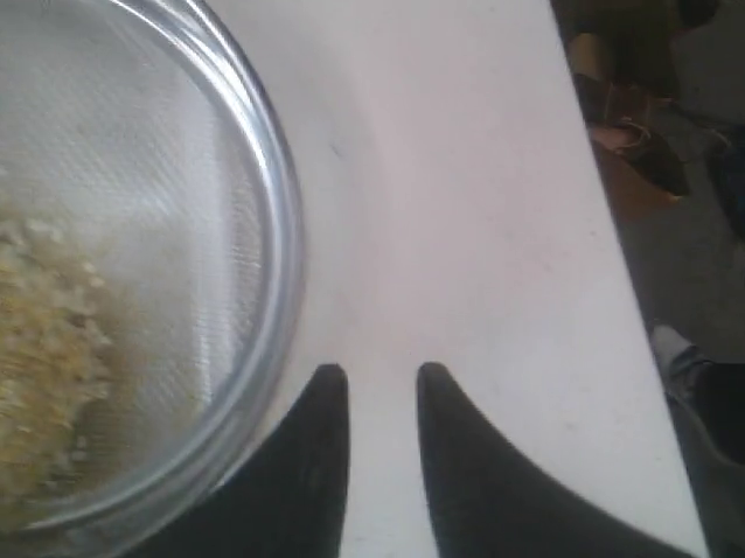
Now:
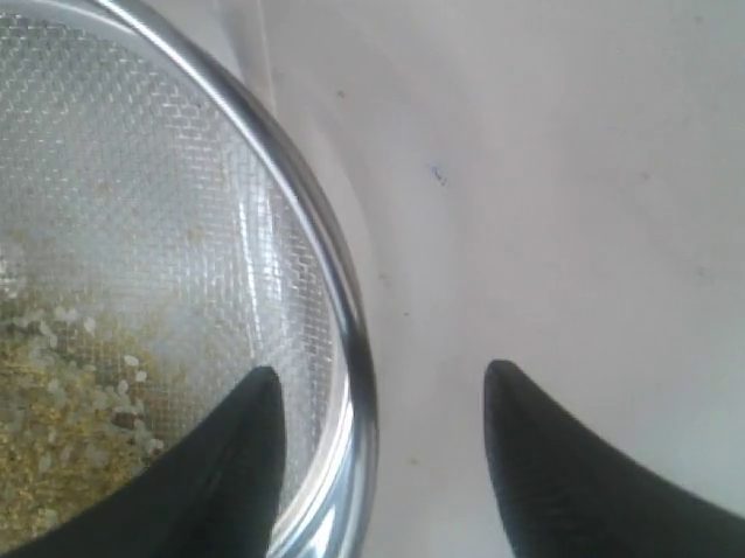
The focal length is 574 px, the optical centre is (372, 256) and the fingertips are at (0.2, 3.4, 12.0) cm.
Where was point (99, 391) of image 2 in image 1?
[58, 292]
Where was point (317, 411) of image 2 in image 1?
[245, 326]
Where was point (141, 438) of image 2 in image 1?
[91, 335]
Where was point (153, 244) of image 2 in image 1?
[115, 179]
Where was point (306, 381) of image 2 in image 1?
[235, 296]
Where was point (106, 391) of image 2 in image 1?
[64, 293]
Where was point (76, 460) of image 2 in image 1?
[35, 345]
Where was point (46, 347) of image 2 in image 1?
[16, 252]
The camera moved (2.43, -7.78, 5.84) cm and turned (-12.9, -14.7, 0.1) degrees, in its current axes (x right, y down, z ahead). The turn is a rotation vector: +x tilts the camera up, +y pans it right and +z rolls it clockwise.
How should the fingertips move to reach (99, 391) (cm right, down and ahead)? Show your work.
In image 1: (58, 292)
Lens distortion: small
With the camera's turn undone = (58, 292) rotated by (12.9, 14.7, -0.1) degrees = (227, 164)
Shift in y = 164 − 391 = -227 px
Pixels from centre = 164 − 256 = -92 px
Depth = (focal length × move down − pixels from centre × move ahead) ÷ shift = (574 × (-7.78) − (-92) × 5.84) ÷ (-227) = (-4465.72 − (-537.28)) ÷ (-227) = -3928.44 ÷ (-227) = 17.3 cm
Right of the camera = (x − centre x) × depth ÷ focal length = (99 − 372) × 17.3 ÷ 574 = -8.2 cm
Down from the camera = (y − centre y) × depth ÷ focal length = (391 − 256) × 17.3 ÷ 574 = 4.1 cm
From the fingertips = (right, down, depth) − fingertips = (-8.2, 4.1, 17.3) − (0.2, 3.4, 12.0) = (-8.4, 0.7, 5.3) cm
Between the fingers? no
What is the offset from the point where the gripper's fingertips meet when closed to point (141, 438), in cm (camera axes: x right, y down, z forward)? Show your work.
In image 1: (91, 335)
Lens distortion: small
With the camera's turn undone = (91, 335) rotated by (12.9, 14.7, -0.1) degrees = (258, 204)
Shift in y = 204 − 438 = -234 px
Pixels from centre = 204 − 256 = -52 px
Depth = (focal length × move down − pixels from centre × move ahead) ÷ shift = (574 × (-7.78) − (-52) × 5.84) ÷ (-234) = (-4465.72 − (-303.68)) ÷ (-234) = -4162.04 ÷ (-234) = 17.8 cm
Right of the camera = (x − centre x) × depth ÷ focal length = (141 − 372) × 17.8 ÷ 574 = -7.2 cm
Down from the camera = (y − centre y) × depth ÷ focal length = (438 − 256) × 17.8 ÷ 574 = 5.6 cm
From the fingertips = (right, down, depth) − fingertips = (-7.2, 5.6, 17.8) − (0.2, 3.4, 12.0) = (-7.4, 2.2, 5.8) cm
Between the fingers? no
